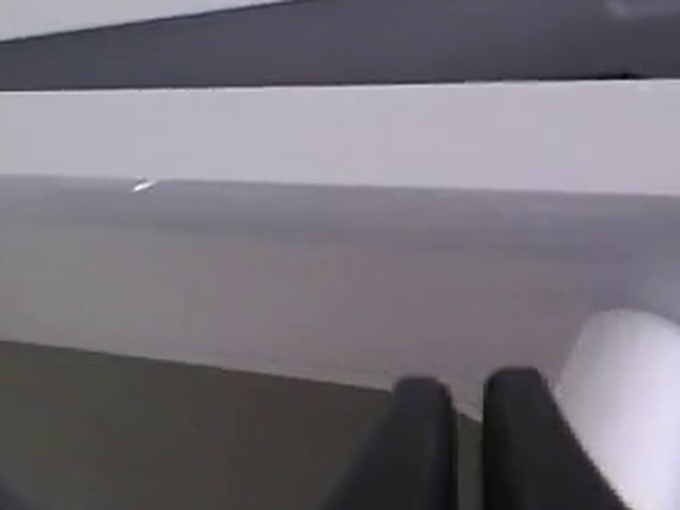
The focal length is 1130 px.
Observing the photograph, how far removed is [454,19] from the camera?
0.724ft

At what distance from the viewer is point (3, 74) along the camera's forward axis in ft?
0.916

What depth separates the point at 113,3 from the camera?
27.0cm

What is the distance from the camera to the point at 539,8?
0.212 meters

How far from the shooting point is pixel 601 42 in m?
0.213

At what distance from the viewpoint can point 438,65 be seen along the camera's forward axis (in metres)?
0.228

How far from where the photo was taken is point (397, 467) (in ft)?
0.317

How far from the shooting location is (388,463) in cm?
9.8
